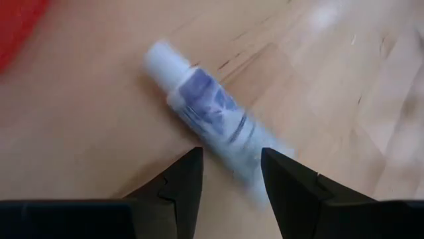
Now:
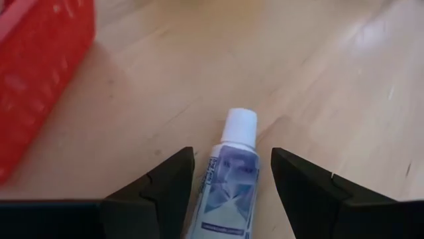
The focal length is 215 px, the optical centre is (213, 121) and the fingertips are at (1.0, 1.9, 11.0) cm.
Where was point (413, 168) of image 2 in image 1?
[363, 98]
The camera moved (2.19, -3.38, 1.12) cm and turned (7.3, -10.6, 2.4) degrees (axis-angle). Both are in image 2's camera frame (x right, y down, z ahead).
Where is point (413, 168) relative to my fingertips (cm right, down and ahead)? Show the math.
Match in image 1: (363, 98)
Lens distortion: small
Corrected for the turn = (363, 98) rotated by (-7.3, 10.6, -2.4) degrees = (429, 116)
Shift in y = 116 - 168 = -52 px
Pixels from centre = 116 - 121 = -5 px
Depth = (focal length * move down - pixels from centre * move ahead) / shift = (215 * (-3.38) - (-5) * 1.12) / (-52) = (-726.7 - (-5.6)) / (-52) = -721.1 / (-52) = 13.9 cm
Right of the camera = (x - centre x) * depth / focal length = (413 - 213) * 13.9 / 215 = 12.9 cm
Down from the camera = (y - centre y) * depth / focal length = (168 - 121) * 13.9 / 215 = 3.0 cm
From the fingertips = (right, down, depth) - fingertips = (12.9, 3.0, 13.9) - (1.0, 1.9, 11.0) = (11.9, 1.1, 2.9) cm
If I closed now, would that point be between the fingertips? no
